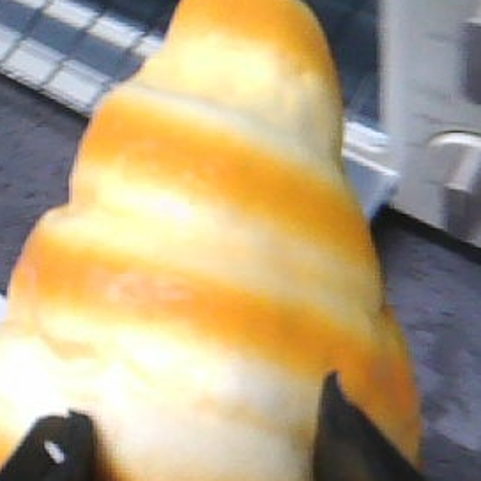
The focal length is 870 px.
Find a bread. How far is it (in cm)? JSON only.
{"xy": [198, 331], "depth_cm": 11.8}
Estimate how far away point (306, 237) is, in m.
0.13
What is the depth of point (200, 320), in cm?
11.9
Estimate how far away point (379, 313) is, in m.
0.14
